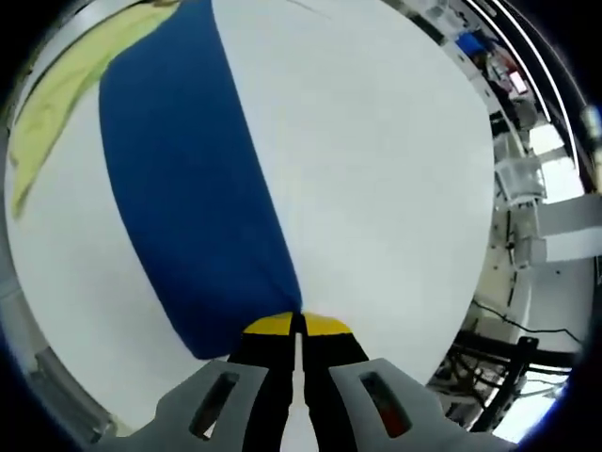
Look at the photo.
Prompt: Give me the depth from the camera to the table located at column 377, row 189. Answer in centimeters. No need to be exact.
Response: The camera is 15 centimeters from the table located at column 377, row 189.

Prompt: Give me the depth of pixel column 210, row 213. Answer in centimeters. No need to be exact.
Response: The camera is 11 centimeters from pixel column 210, row 213.

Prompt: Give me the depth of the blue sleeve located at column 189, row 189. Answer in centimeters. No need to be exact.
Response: The camera is 11 centimeters from the blue sleeve located at column 189, row 189.

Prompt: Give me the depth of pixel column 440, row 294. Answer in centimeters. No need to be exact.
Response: The camera is 17 centimeters from pixel column 440, row 294.

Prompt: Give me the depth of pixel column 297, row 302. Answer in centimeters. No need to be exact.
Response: The camera is 12 centimeters from pixel column 297, row 302.

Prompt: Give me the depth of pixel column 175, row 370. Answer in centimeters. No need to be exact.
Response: The camera is 9 centimeters from pixel column 175, row 370.

